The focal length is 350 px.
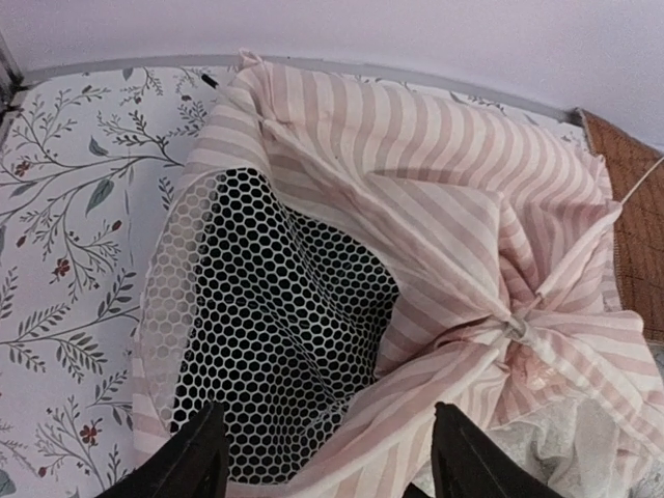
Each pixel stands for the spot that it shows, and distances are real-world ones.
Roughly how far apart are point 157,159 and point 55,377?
17.2cm

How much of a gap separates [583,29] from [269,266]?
1.345ft

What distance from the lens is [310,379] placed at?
17.4 centimetres

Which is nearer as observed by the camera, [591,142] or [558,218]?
[558,218]

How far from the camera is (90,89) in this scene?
0.252m

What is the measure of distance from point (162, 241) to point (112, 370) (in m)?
0.096

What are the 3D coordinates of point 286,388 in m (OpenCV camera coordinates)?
(-0.021, 0.072, 0.167)

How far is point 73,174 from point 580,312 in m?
0.387

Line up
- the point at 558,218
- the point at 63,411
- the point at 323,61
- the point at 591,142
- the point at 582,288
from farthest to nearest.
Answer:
the point at 591,142, the point at 323,61, the point at 558,218, the point at 582,288, the point at 63,411

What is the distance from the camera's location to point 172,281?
16.1cm

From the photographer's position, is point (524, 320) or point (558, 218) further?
point (558, 218)

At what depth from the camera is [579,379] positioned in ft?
0.484

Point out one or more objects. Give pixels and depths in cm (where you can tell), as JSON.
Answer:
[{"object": "mesh panel", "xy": [280, 321]}, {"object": "gathered point", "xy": [514, 327], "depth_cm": 17.1}]

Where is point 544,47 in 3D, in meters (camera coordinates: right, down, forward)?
(0.242, -0.222, 0.305)

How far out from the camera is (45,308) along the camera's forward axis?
0.184 meters

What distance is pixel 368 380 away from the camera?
189 mm

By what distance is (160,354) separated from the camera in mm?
148

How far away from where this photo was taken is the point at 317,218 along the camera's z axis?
0.726 feet
